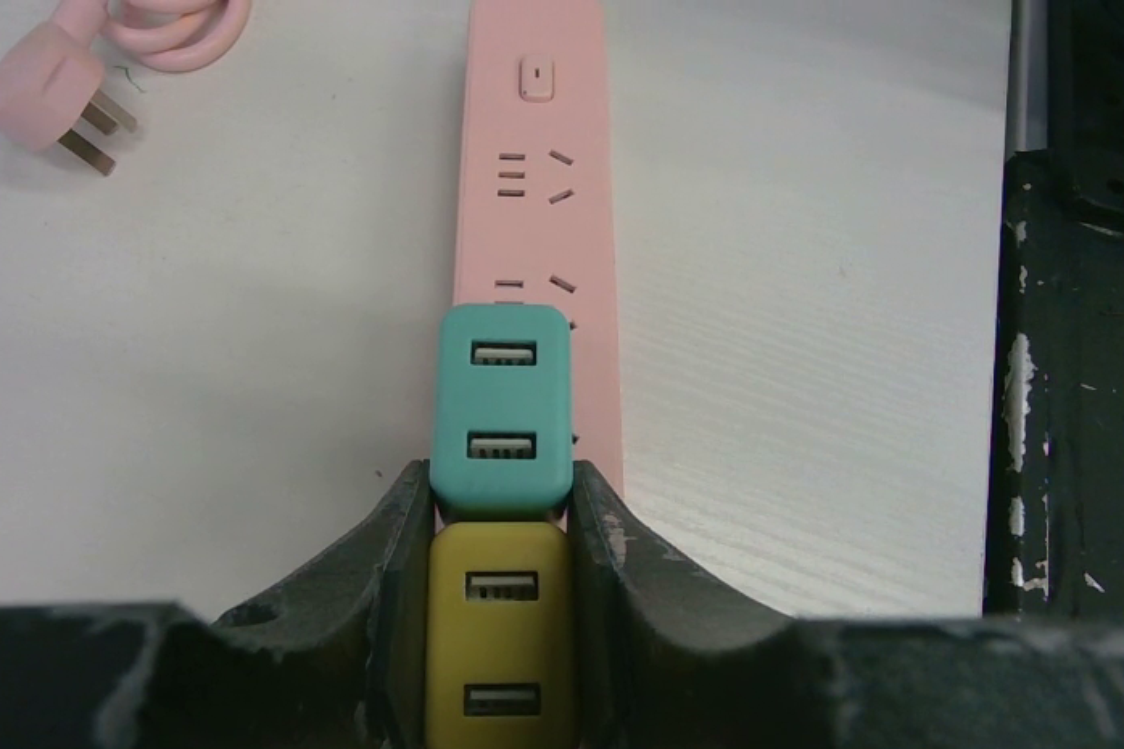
**A rangefinder aimed at the teal USB plug at 503,409 accidentally measured the pink power strip instead. Is the resulting reading for the teal USB plug at 503,409 too high or too low?**
too high

**Would the teal USB plug at 503,409 need a longer hook than the pink power strip to pull it in to the camera?**
no

